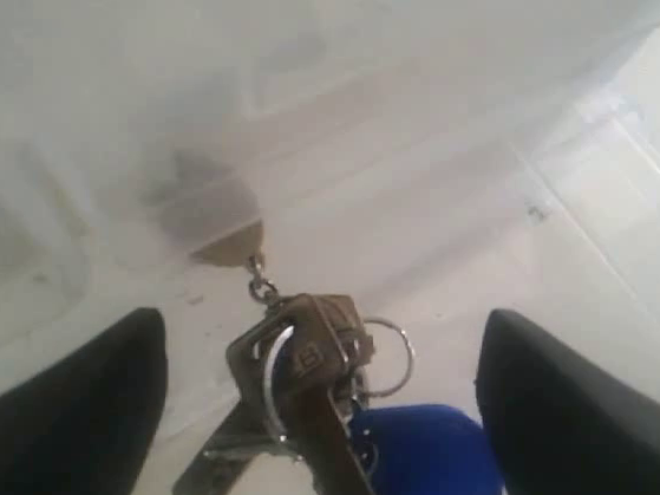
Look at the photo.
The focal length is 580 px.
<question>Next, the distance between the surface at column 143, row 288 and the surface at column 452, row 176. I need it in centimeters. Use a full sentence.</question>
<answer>The surface at column 143, row 288 and the surface at column 452, row 176 are 14.0 cm apart.</answer>
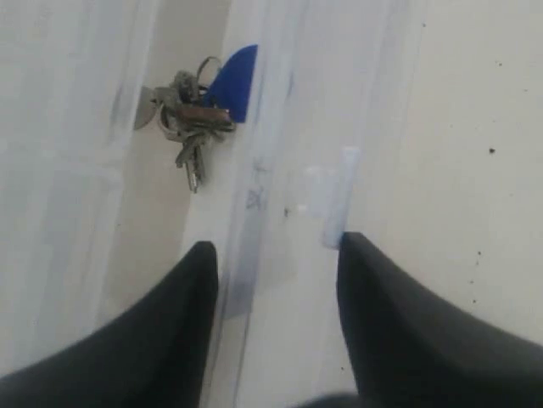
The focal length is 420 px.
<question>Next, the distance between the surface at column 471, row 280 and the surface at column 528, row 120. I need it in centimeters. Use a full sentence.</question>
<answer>The surface at column 471, row 280 and the surface at column 528, row 120 are 7.6 cm apart.</answer>
